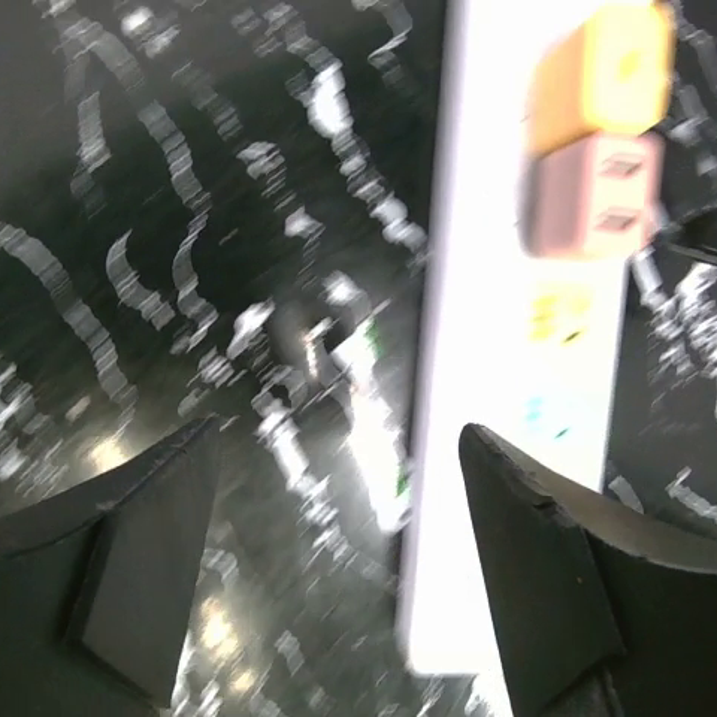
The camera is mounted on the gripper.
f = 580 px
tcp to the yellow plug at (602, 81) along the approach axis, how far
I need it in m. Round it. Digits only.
0.11

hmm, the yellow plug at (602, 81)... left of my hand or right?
right

